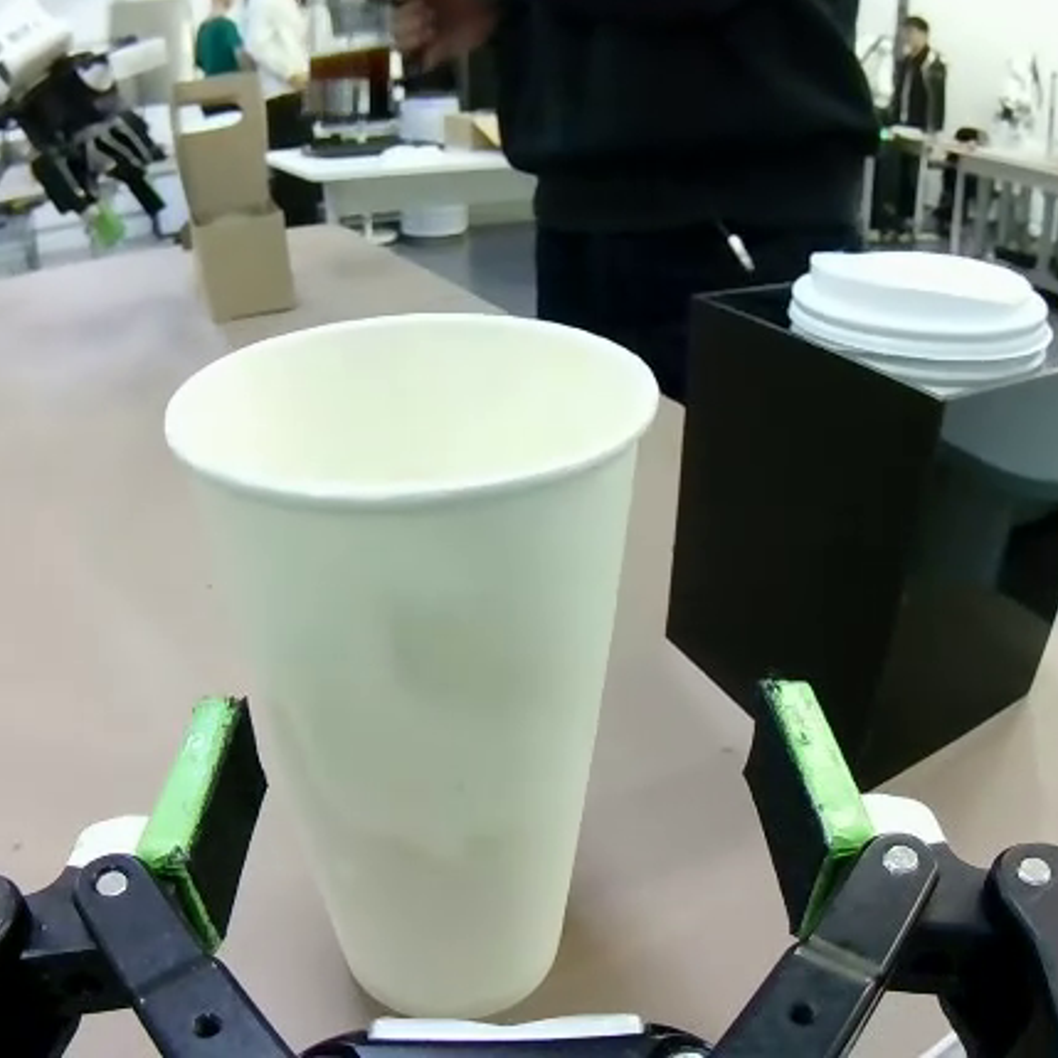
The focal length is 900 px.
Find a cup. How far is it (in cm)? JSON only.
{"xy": [422, 617], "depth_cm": 13.3}
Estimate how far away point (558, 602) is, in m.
0.143
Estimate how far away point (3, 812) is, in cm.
27.2
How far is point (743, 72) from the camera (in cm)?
59.4
